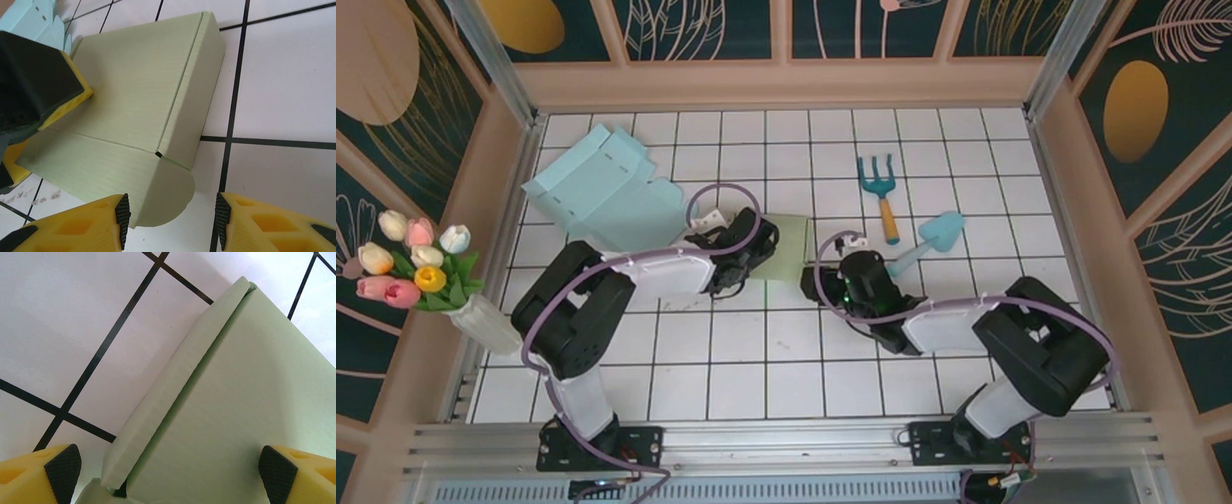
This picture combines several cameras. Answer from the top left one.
Question: How far away from the viewer does the green box near (131, 94) sit? Use centimetres. No need to be exact. Tell me briefly.
Answer: 15 centimetres.

Question: Is point (169, 132) further back in the scene than point (47, 215)?
Answer: no

Question: Estimate the distance between the camera and point (333, 173). Use centimetres. No need to be exact. Tell me briefly.
Answer: 11 centimetres.

Question: Which lies at the greater depth: point (13, 198) or point (213, 113)? Tell me briefly.
Answer: I think point (13, 198).

Question: Quick check: how far is the green box near (131, 94) from point (47, 215)? Use centimetres. No need to be exact. Tell me briefly.
Answer: It's about 16 centimetres.

Question: Find the depth of point (73, 21). Use centimetres. No need to be exact. Tell me briefly.
Answer: 35 centimetres, roughly.

Question: From the viewpoint of this shot, is point (84, 185) under 30 centimetres away?
Answer: yes

